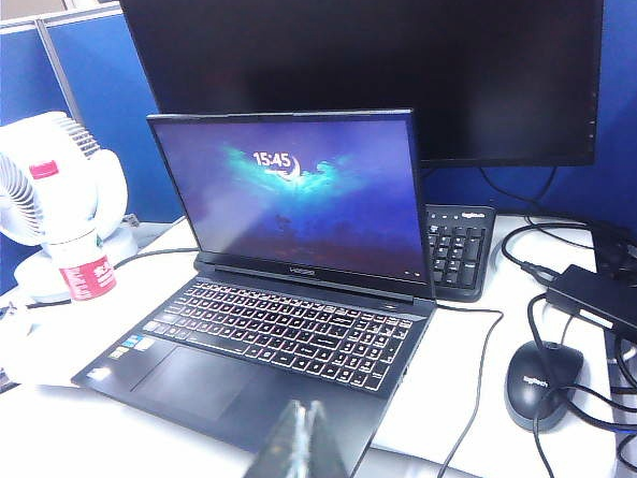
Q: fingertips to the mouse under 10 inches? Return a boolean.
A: false
